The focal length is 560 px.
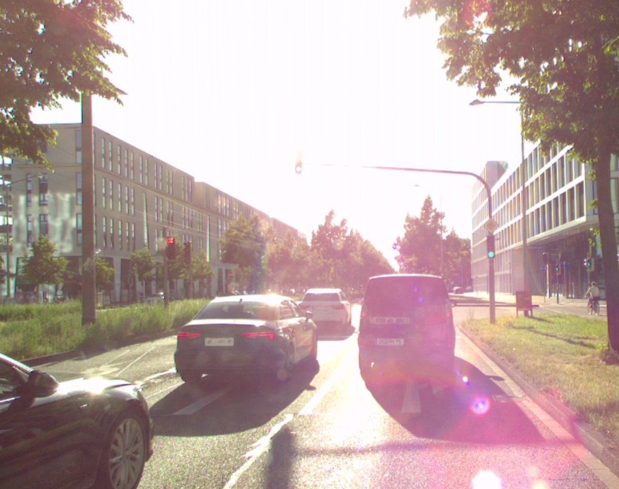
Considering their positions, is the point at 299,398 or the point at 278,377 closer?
the point at 299,398

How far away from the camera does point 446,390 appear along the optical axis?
7.97 metres

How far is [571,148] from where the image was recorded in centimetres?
1004

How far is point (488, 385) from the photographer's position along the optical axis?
325 inches

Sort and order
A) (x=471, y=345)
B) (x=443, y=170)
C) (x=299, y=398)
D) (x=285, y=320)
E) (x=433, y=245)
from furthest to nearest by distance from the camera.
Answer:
(x=433, y=245), (x=443, y=170), (x=471, y=345), (x=285, y=320), (x=299, y=398)

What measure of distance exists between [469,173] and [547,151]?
6.22 meters

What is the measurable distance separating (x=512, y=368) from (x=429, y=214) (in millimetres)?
56081

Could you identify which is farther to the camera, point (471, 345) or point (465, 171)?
point (465, 171)

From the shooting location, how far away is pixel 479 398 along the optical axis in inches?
289

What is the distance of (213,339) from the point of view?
28.3 feet

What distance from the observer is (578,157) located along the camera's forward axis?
1027 cm

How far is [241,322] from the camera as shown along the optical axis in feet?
28.4

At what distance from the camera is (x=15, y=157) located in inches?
543

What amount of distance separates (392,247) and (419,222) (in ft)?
15.2

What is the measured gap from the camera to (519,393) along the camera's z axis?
25.1 ft

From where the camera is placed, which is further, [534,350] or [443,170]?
[443,170]

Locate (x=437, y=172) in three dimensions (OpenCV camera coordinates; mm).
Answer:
(4733, -2560, 19911)

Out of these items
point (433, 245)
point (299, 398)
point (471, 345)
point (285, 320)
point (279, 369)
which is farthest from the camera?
point (433, 245)

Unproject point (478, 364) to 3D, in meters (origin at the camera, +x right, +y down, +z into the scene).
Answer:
(3.32, 2.31, 10.40)

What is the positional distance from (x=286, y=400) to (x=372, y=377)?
2.24m

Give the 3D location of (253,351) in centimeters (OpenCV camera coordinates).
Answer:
(-75, 157, 847)

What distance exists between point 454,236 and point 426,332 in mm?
56988

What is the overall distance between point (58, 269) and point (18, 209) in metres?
40.5
